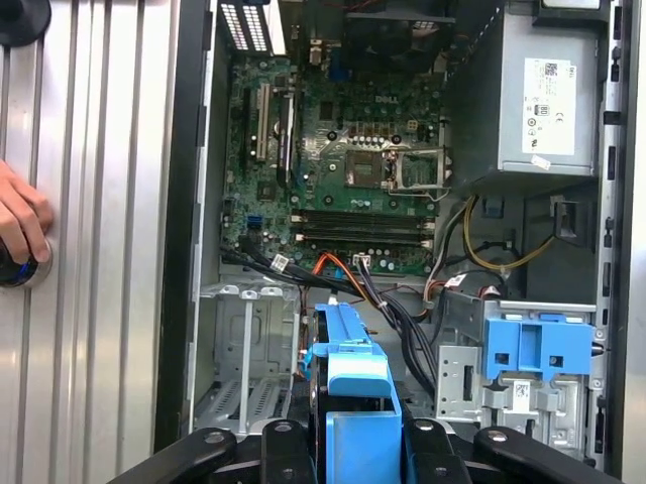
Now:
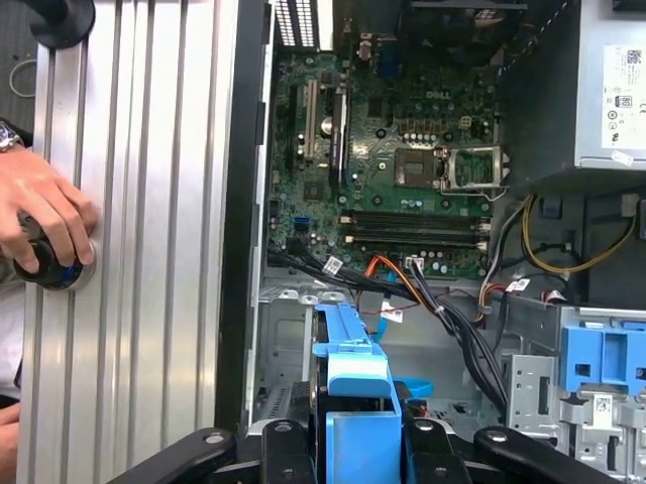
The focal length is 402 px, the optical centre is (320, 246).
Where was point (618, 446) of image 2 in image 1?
[534, 428]
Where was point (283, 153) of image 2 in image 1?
[237, 154]
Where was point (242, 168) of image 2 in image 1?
[183, 169]
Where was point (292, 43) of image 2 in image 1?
[245, 47]
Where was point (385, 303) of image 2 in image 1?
[332, 298]
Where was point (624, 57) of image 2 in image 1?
[542, 70]
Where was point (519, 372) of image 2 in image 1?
[445, 362]
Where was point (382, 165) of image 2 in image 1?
[332, 167]
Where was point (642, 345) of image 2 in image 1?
[556, 335]
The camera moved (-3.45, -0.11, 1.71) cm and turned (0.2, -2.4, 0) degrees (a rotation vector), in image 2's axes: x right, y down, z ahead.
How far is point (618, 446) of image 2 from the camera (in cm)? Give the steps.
In image 1: (534, 428)
Lens distortion: small
Corrected for the turn = (534, 428) rotated by (-0.2, 2.4, 0) degrees = (556, 434)
Parallax in x = 556 - 618 = -62 px
Pixels from centre = 556 - 320 = 236 px
Depth = (focal length * move right - pixels from centre * move ahead) / parallax = (402 * (-3.45) - 236 * 1.71) / (-62) = (-1386.9 - 403.56) / (-62) = -1790.46 / (-62) = 28.9 cm
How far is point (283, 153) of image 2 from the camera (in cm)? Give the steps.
In image 1: (237, 154)
Lens distortion: small
Corrected for the turn = (237, 154) rotated by (-0.2, 2.4, 0) degrees = (254, 156)
Parallax in x = 254 - 283 = -29 px
Pixels from centre = 254 - 320 = -66 px
Depth = (focal length * move right - pixels from centre * move ahead) / parallax = (402 * (-3.45) - (-66) * 1.71) / (-29) = (-1386.9 - (-112.86)) / (-29) = -1274.04 / (-29) = 43.9 cm
